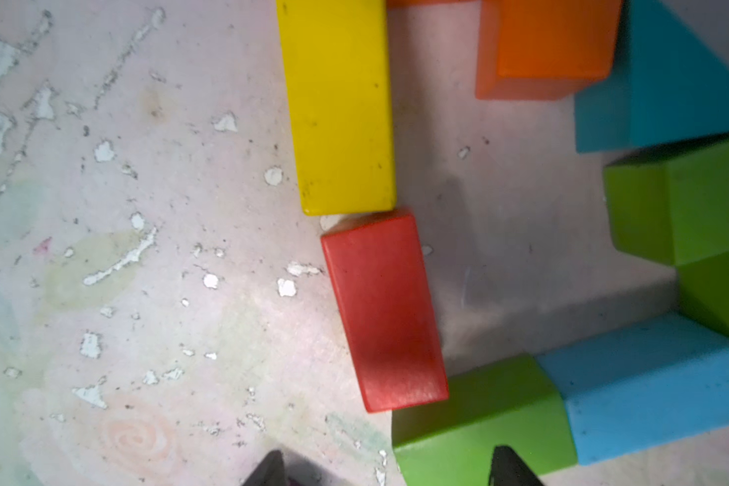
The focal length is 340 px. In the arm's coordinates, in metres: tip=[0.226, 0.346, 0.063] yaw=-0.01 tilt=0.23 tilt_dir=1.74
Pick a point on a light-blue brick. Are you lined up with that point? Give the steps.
Light-blue brick: pixel (652, 381)
Going straight down, the gripper lands at: (383, 411)
Error right in the picture ≈ 0.089 m
Error up in the picture ≈ 0.012 m
Picture right, in the arm's axes = (cos(yaw), sin(yaw)) = (cos(-0.01), sin(-0.01)) = (1.000, -0.010)
Picture up, in the arm's axes = (-sin(yaw), cos(yaw)) = (0.010, 1.000)
Move = error right * picture right + error up * picture up = 0.089 * (1.000, -0.010) + 0.012 * (0.010, 1.000) = (0.089, 0.011) m
Goal = tip + move = (0.226, 0.346) + (0.089, 0.011) = (0.315, 0.357) m
Distance to move = sqrt(0.089^2 + 0.011^2) = 0.090 m
Lined up (within 0.02 m)? 0.090 >= 0.02, so no
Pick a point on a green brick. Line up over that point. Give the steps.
Green brick: pixel (504, 406)
Going straight down, the gripper lands at: (383, 411)
Error right in the picture ≈ 0.042 m
Error up in the picture ≈ 0.000 m
Picture right, in the arm's axes = (cos(yaw), sin(yaw)) = (cos(-0.01), sin(-0.01)) = (1.000, -0.010)
Picture up, in the arm's axes = (-sin(yaw), cos(yaw)) = (0.010, 1.000)
Move = error right * picture right + error up * picture up = 0.042 * (1.000, -0.010) + 0.000 * (0.010, 1.000) = (0.042, 0.000) m
Goal = tip + move = (0.226, 0.346) + (0.042, 0.000) = (0.268, 0.346) m
Distance to move = sqrt(0.042^2 + 0.000^2) = 0.042 m
Lined up before moving (within 0.02 m)? 0.042 >= 0.02, so no
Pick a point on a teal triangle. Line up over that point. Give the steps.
Teal triangle: pixel (672, 94)
Going straight down, the gripper lands at: (383, 411)
Error right in the picture ≈ 0.076 m
Error up in the picture ≈ 0.093 m
Picture right, in the arm's axes = (cos(yaw), sin(yaw)) = (cos(-0.01), sin(-0.01)) = (1.000, -0.010)
Picture up, in the arm's axes = (-sin(yaw), cos(yaw)) = (0.010, 1.000)
Move = error right * picture right + error up * picture up = 0.076 * (1.000, -0.010) + 0.093 * (0.010, 1.000) = (0.077, 0.092) m
Goal = tip + move = (0.226, 0.346) + (0.077, 0.092) = (0.303, 0.438) m
Distance to move = sqrt(0.077^2 + 0.092^2) = 0.120 m
Lined up before moving (within 0.02 m)? 0.120 >= 0.02, so no
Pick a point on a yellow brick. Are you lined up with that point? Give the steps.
Yellow brick: pixel (332, 3)
Going straight down, the gripper lands at: (383, 411)
Error right in the picture ≈ -0.015 m
Error up in the picture ≈ 0.114 m
Picture right, in the arm's axes = (cos(yaw), sin(yaw)) = (cos(-0.01), sin(-0.01)) = (1.000, -0.010)
Picture up, in the arm's axes = (-sin(yaw), cos(yaw)) = (0.010, 1.000)
Move = error right * picture right + error up * picture up = -0.015 * (1.000, -0.010) + 0.114 * (0.010, 1.000) = (-0.014, 0.114) m
Goal = tip + move = (0.226, 0.346) + (-0.014, 0.114) = (0.212, 0.460) m
Distance to move = sqrt((-0.014)^2 + 0.114^2) = 0.115 m
Lined up (within 0.02 m)? 0.115 >= 0.02, so no
